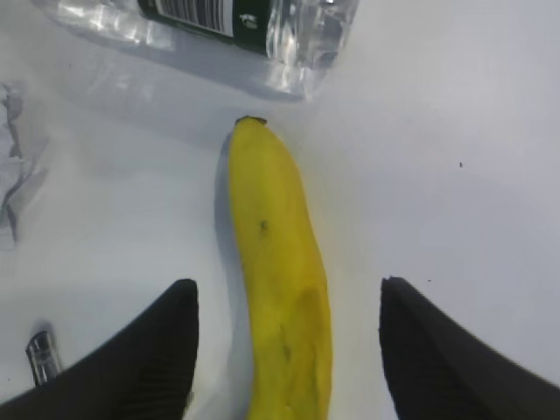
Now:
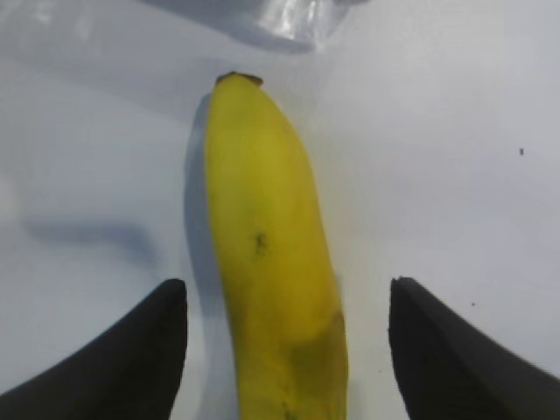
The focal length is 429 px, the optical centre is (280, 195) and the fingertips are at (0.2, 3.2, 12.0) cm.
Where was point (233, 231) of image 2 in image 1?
[246, 220]
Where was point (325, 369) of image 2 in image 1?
[311, 316]
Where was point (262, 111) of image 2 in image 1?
[265, 140]
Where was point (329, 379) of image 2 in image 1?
[314, 323]
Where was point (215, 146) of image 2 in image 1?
[234, 164]
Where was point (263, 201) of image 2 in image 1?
[265, 199]
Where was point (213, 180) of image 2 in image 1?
[233, 187]
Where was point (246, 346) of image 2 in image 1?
[255, 300]
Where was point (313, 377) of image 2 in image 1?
[302, 321]
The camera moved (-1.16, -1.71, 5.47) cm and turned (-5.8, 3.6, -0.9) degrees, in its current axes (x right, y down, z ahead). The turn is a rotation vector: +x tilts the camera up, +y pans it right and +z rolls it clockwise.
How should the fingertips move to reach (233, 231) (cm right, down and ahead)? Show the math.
Same point in image 1: (246, 220)
Lens distortion: small
Corrected for the turn = (246, 220) rotated by (5.8, -3.6, 0.9) degrees = (219, 176)
Parallax in y = 176 - 231 = -55 px
Pixels from centre = 176 - 195 = -19 px
Depth = (focal length * move down - pixels from centre * move ahead) / parallax = (429 * (-1.71) - (-19) * 5.47) / (-55) = (-733.59 - (-103.93)) / (-55) = -629.66 / (-55) = 11.4 cm
Right of the camera = (x - centre x) * depth / focal length = (233 - 280) * 11.4 / 429 = -1.2 cm
Down from the camera = (y - centre y) * depth / focal length = (231 - 195) * 11.4 / 429 = 1.0 cm
Offset = (right, down, depth) - fingertips = (-1.2, 1.0, 11.4) - (0.2, 3.2, 12.0) = (-1.4, -2.2, -0.6) cm
Between the fingers? no
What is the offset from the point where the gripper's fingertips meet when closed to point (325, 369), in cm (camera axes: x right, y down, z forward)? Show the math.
Same point in image 1: (311, 316)
Lens distortion: small
Corrected for the turn = (311, 316) rotated by (5.8, -3.6, 0.9) degrees = (282, 270)
Parallax in y = 270 - 369 = -99 px
Pixels from centre = 270 - 195 = 75 px
Depth = (focal length * move down - pixels from centre * move ahead) / parallax = (429 * (-1.71) - 75 * 5.47) / (-99) = (-733.59 - 410.25) / (-99) = -1143.84 / (-99) = 11.6 cm
Right of the camera = (x - centre x) * depth / focal length = (325 - 280) * 11.6 / 429 = 1.2 cm
Down from the camera = (y - centre y) * depth / focal length = (369 - 195) * 11.6 / 429 = 4.7 cm
Offset = (right, down, depth) - fingertips = (1.2, 4.7, 11.6) - (0.2, 3.2, 12.0) = (1.0, 1.5, -0.4) cm
Between the fingers? maybe
